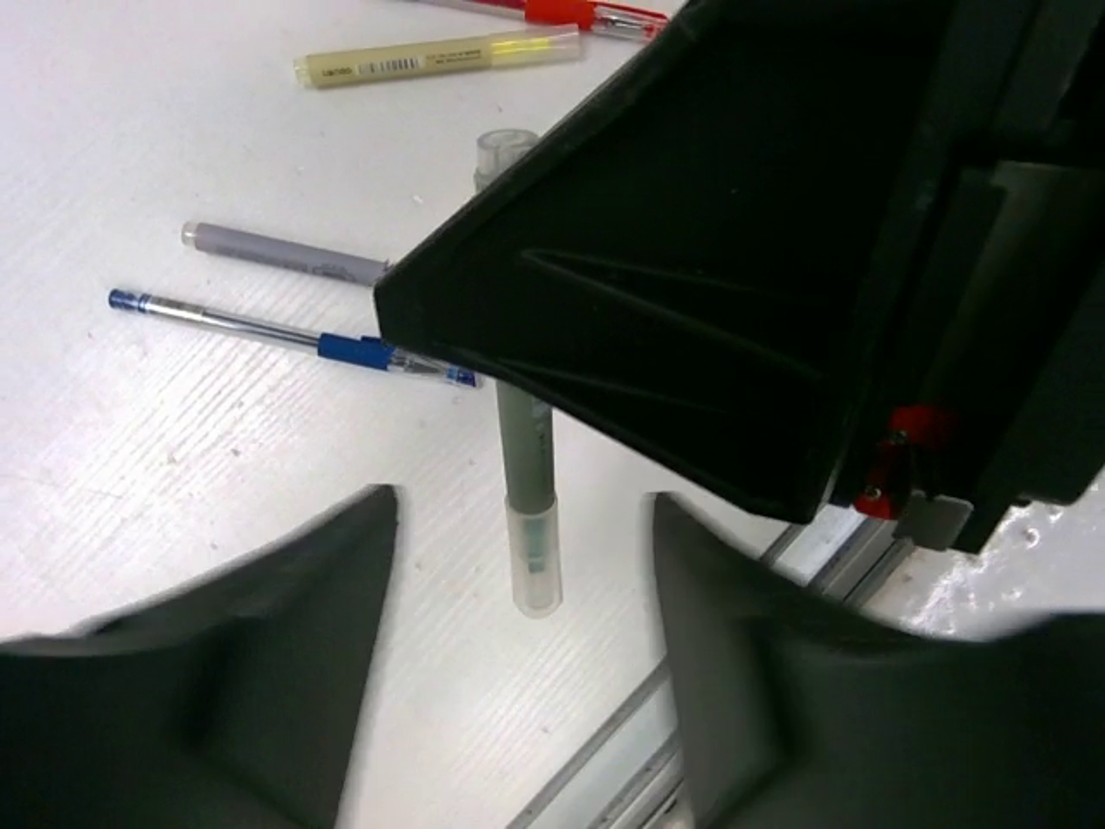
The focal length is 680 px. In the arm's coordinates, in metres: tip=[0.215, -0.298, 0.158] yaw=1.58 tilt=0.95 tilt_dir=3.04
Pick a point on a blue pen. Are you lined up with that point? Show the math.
Blue pen: pixel (366, 353)
Where the gripper would land if it went straight down: (520, 502)
Offset right in the image: about -0.050 m
Offset up in the image: about 0.053 m
Image right, in the arm's axes = (cos(yaw), sin(yaw)) = (cos(1.58), sin(1.58)) = (-0.009, 1.000)
Image up, in the arm's axes = (-sin(yaw), cos(yaw)) = (-1.000, -0.009)
Move = offset right * image right + offset up * image up = -0.050 * (-0.009, 1.000) + 0.053 * (-1.000, -0.009) = (-0.053, -0.050) m
Goal = tip + move = (0.215, -0.298) + (-0.053, -0.050) = (0.162, -0.348) m
Distance to move = sqrt((-0.053)^2 + (-0.050)^2) = 0.073 m
Lined up (within 0.02 m)? 0.073 >= 0.02, so no
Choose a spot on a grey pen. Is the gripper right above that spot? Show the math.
Grey pen: pixel (216, 240)
Where the gripper would land if it went straight down: (520, 502)
Offset right in the image: about -0.108 m
Offset up in the image: about 0.097 m
Image right, in the arm's axes = (cos(yaw), sin(yaw)) = (cos(1.58), sin(1.58)) = (-0.009, 1.000)
Image up, in the arm's axes = (-sin(yaw), cos(yaw)) = (-1.000, -0.009)
Move = offset right * image right + offset up * image up = -0.108 * (-0.009, 1.000) + 0.097 * (-1.000, -0.009) = (-0.096, -0.109) m
Goal = tip + move = (0.215, -0.298) + (-0.096, -0.109) = (0.119, -0.407) m
Distance to move = sqrt((-0.096)^2 + (-0.109)^2) = 0.145 m
Lined up (within 0.02 m)? 0.145 >= 0.02, so no
